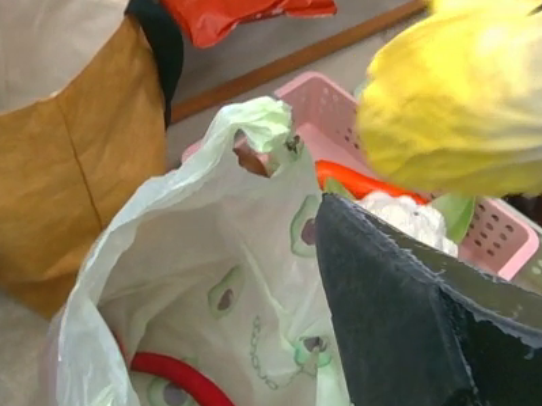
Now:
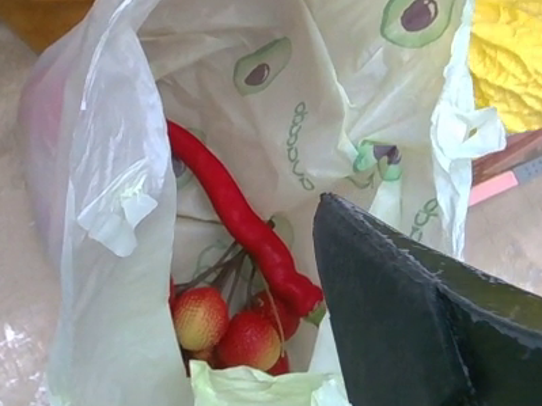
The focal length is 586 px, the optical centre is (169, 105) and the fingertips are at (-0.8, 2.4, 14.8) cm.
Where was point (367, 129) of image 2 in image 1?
[300, 328]
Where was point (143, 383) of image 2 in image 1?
out of view
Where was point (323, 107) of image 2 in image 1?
[268, 318]
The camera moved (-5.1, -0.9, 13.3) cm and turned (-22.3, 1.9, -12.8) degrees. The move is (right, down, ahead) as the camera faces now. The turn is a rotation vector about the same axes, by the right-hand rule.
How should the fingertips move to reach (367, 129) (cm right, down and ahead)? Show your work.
Same point in image 1: (300, 328)
Lens distortion: small
Corrected for the turn = (300, 328) rotated by (22.3, -1.9, 12.8) degrees = (247, 110)
Parallax in x = 247 - 367 = -120 px
Pixels from centre = 247 - 169 = 78 px
Depth = (focal length * move right - pixels from centre * move ahead) / parallax = (586 * (-5.1) - 78 * 13.3) / (-120) = (-2988.6 - 1037.4) / (-120) = -4026 / (-120) = 33.5 cm
Right of the camera = (x - centre x) * depth / focal length = (367 - 169) * 33.5 / 586 = 11.3 cm
Down from the camera = (y - centre y) * depth / focal length = (129 - 105) * 33.5 / 586 = 1.4 cm
From the fingertips = (right, down, depth) - fingertips = (11.3, 1.4, 33.5) - (-0.8, 2.4, 14.8) = (12.1, -1.0, 18.7) cm
Would the fingertips close on that exact spot? no
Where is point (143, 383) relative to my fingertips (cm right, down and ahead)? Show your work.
Same point in image 1: out of view, so can't triangulate
Depth by eye: about 26.6 cm
Right of the camera = (x - centre x) * depth / focal length = (143 - 169) * 26.6 / 586 = -1.2 cm
Down from the camera = (y - centre y) * depth / focal length = (383 - 105) * 26.6 / 586 = 12.6 cm
From the fingertips = (right, down, depth) - fingertips = (-1.2, 12.6, 26.6) - (-0.8, 2.4, 14.8) = (-0.4, 10.2, 11.8) cm
Would the fingertips close on that exact spot? no
